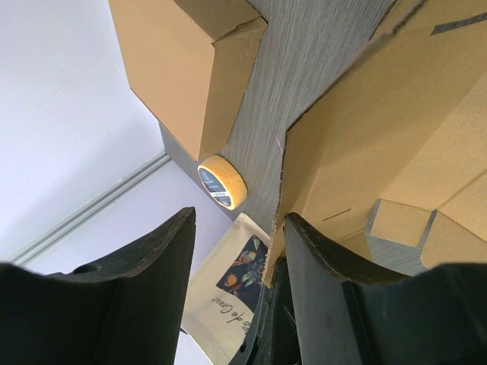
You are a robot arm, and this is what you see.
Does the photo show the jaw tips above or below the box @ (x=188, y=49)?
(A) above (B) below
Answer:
B
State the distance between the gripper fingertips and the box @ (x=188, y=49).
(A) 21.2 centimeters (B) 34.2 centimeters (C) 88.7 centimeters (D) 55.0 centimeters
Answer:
A
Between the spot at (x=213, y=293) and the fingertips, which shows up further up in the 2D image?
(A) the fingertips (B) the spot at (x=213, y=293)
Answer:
A
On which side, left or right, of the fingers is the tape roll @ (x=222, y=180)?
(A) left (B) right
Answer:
A
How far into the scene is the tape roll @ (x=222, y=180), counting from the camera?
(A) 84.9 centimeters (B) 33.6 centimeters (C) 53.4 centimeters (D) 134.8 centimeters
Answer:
C
